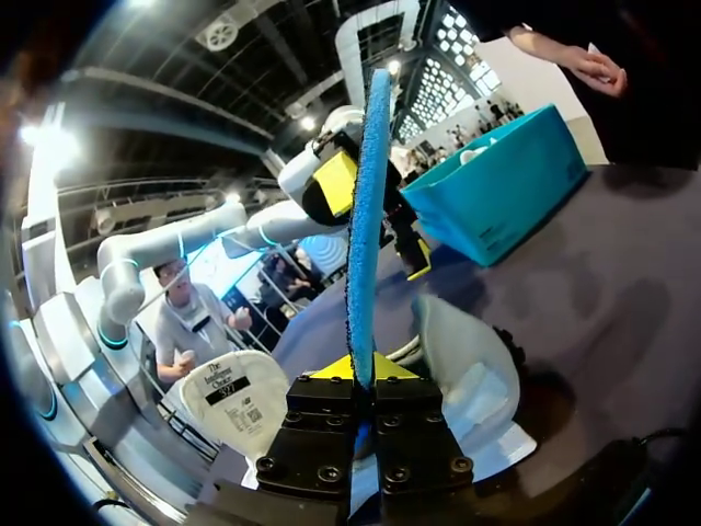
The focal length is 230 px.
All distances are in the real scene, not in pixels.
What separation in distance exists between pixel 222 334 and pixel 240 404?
135.2 cm

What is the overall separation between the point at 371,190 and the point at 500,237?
0.918 feet

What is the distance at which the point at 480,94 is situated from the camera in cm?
474.5

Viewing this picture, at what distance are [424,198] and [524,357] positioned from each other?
29.6cm

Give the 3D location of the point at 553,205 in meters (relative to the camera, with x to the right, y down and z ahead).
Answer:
(0.296, -0.101, 0.264)

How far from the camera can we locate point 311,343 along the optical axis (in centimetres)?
55.1

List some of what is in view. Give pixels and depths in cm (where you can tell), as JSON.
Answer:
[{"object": "shoe", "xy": [459, 363]}, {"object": "insole", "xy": [365, 218], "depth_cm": 7.2}]

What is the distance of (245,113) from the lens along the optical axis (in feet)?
14.086

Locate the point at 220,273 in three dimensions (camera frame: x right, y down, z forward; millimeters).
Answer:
(-1469, 41, 2006)

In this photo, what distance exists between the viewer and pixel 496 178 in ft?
0.839

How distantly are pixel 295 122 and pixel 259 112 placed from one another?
1.439m

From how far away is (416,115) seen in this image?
21.548 ft

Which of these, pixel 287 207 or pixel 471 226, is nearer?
pixel 471 226

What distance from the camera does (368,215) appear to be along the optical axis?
7.2 centimetres

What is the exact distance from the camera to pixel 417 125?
6.782 m

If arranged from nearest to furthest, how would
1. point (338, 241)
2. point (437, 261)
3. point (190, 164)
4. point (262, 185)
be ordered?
point (437, 261)
point (338, 241)
point (190, 164)
point (262, 185)

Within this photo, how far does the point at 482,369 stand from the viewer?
8.7 cm

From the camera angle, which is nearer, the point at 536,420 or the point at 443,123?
the point at 536,420
